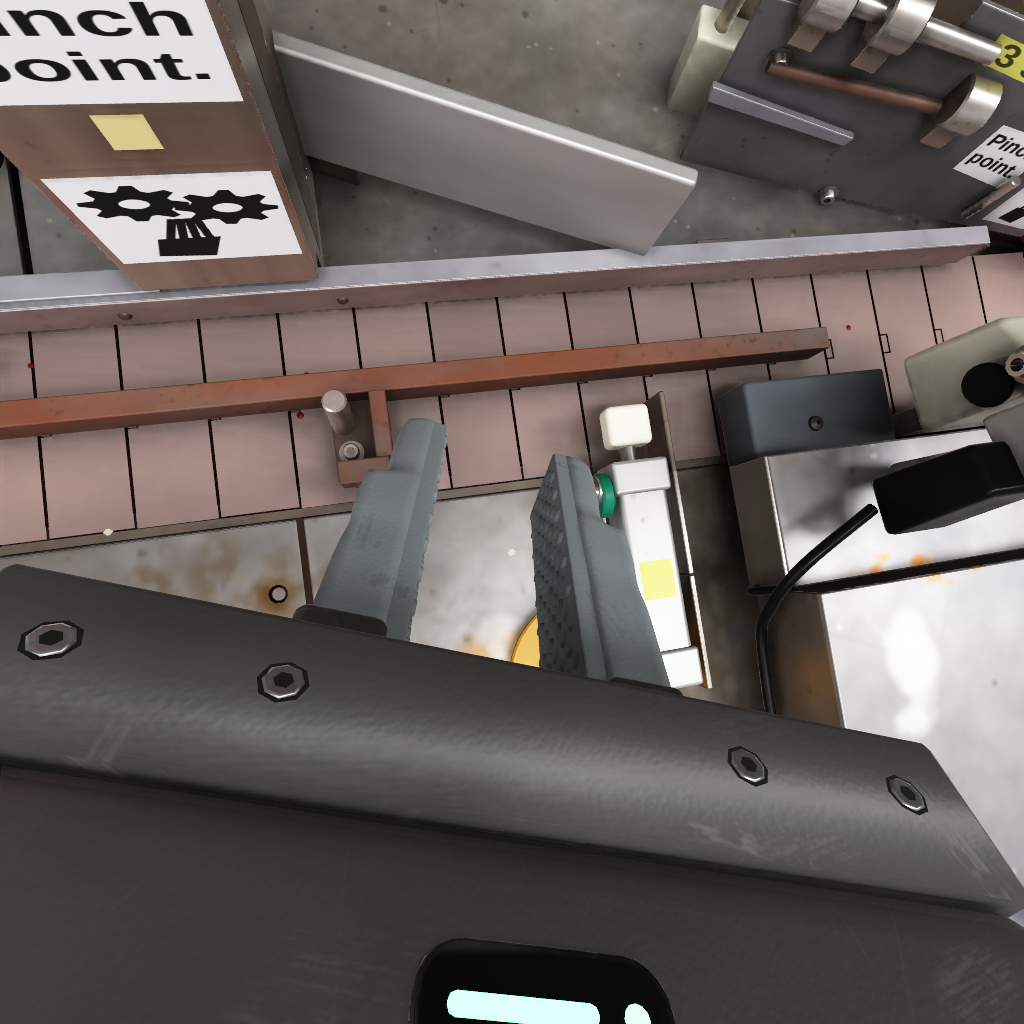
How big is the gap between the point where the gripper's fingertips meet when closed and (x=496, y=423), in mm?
164

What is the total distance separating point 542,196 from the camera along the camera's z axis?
0.276 m

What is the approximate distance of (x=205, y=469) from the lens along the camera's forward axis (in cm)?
28.8

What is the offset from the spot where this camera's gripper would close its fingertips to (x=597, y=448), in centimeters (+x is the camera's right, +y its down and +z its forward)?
(5.2, -2.4, 16.7)

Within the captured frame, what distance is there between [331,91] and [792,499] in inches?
10.46

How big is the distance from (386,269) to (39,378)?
17.4 centimetres

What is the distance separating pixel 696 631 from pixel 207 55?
0.918 feet

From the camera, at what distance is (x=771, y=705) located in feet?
0.901

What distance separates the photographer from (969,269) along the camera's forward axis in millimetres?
367

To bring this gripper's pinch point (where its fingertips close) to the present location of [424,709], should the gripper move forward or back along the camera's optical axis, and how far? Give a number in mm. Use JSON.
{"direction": "back", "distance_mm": 93}

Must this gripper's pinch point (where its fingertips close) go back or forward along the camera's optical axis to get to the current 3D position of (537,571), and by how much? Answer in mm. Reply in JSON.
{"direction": "back", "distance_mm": 20}

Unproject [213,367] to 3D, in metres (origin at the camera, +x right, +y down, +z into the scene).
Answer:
(-0.149, -0.072, 0.293)

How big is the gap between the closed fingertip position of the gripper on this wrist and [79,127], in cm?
15.7

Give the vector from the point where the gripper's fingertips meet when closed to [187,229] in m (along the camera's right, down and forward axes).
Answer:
(-0.117, -0.096, 0.070)

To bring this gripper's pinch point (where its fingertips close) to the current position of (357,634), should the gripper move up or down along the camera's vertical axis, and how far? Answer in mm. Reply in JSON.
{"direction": "down", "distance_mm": 24}

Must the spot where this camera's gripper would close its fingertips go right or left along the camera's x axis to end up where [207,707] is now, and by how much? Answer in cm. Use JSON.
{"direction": "left", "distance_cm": 2.2}

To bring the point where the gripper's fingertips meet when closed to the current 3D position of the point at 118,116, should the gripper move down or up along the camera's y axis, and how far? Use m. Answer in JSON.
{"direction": "up", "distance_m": 0.102}

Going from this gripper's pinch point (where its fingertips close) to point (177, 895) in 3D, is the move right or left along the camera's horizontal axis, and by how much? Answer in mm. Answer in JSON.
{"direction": "left", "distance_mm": 17}

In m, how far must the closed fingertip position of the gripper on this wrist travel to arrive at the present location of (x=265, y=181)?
0.140

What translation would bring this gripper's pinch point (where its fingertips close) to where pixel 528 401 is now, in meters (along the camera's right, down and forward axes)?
(0.014, -0.049, 0.164)
